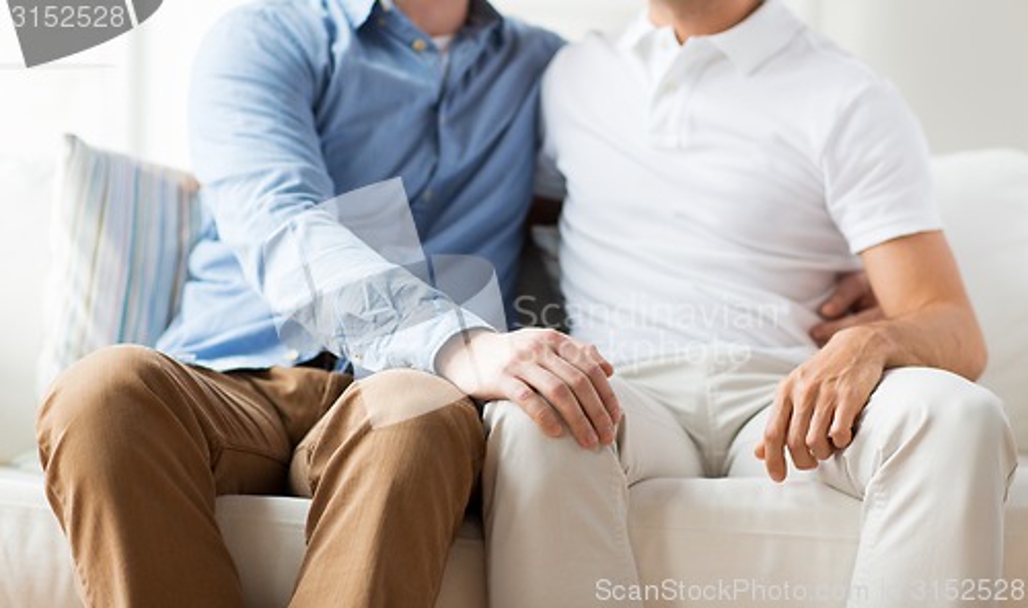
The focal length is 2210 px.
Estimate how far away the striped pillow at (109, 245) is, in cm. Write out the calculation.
Opposite edges: (69, 133), (45, 389)
Real span ≈ 29.9 cm
Apparent span = √((69 - 45)² + (389 - 133)²) = 257 px
Distance from the camera = focal length × real span / apparent span = 2210 × 29.9 / 257 = 257.1 cm
